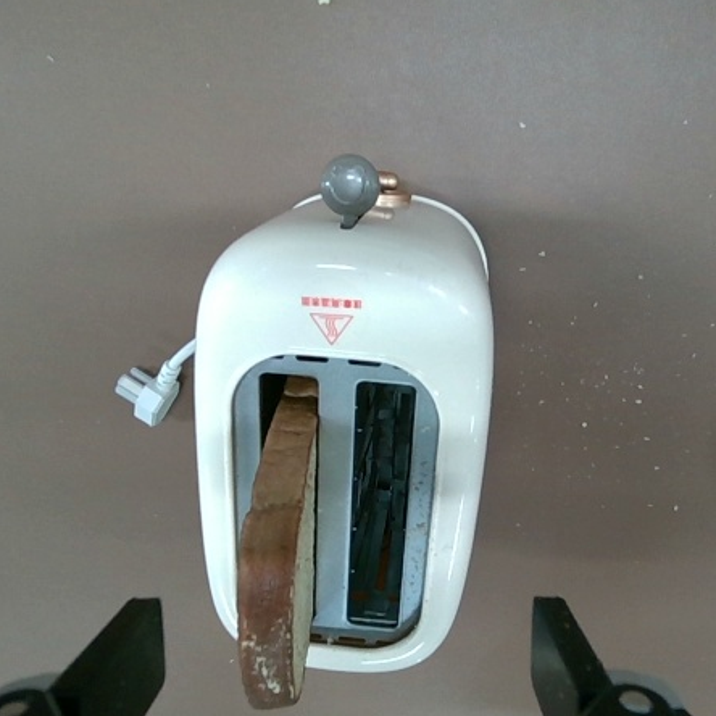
Depth-wise, along the approach, the bread slice lies in front of the fingers by 5.4cm.
Compared with the fingertips, the bread slice sits off to the side by 2.9cm left.
